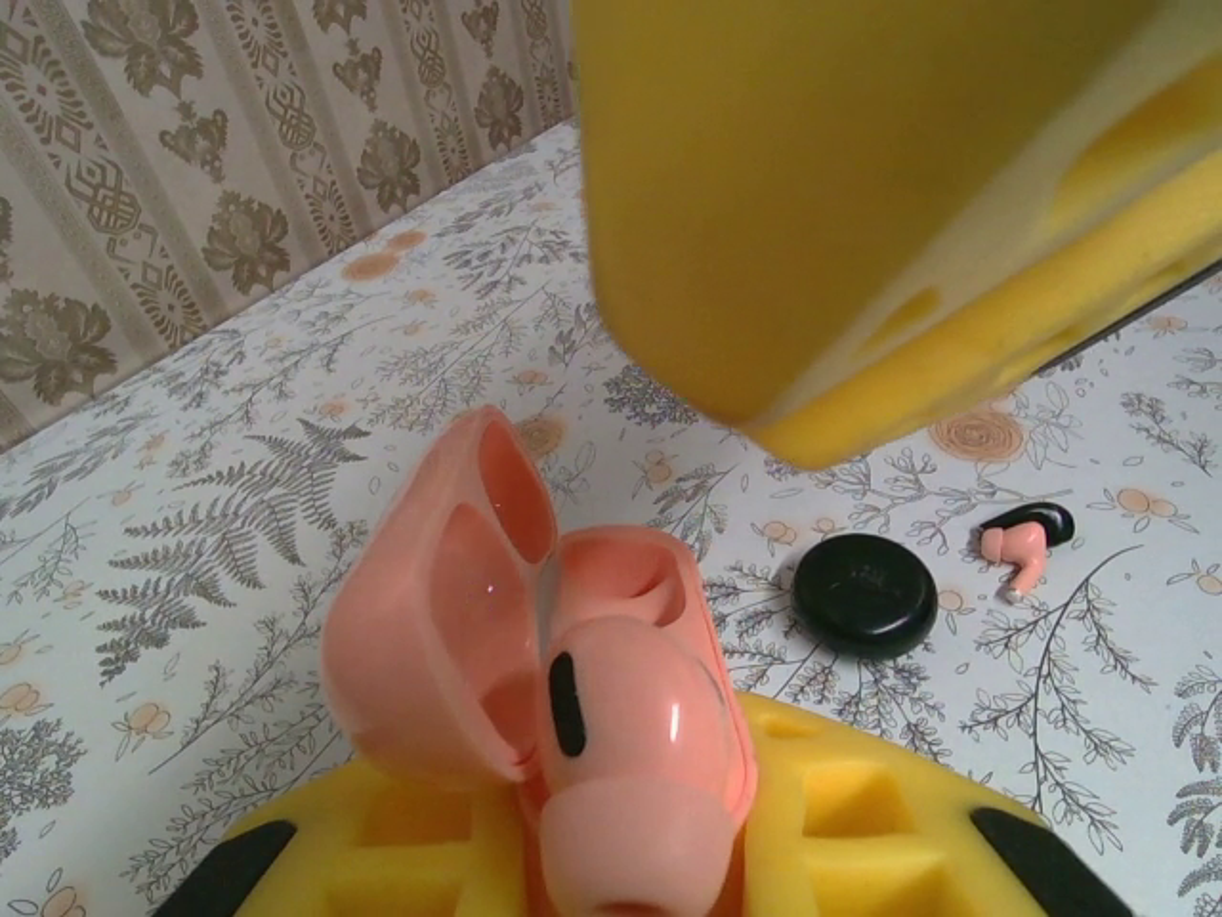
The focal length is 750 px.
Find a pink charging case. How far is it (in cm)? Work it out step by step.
Location: (499, 650)
Edge pixels: (369, 547), (746, 818)
Size in the image = √((746 - 369)² + (818 - 547)²) = 464 px
Real size ≈ 3.8 cm
Depth = focal length · real size / size in the image = 750 · 3.8 / 464 = 6.1 cm
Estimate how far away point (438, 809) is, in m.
0.064
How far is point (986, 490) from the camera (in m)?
0.305
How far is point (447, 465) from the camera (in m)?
0.080
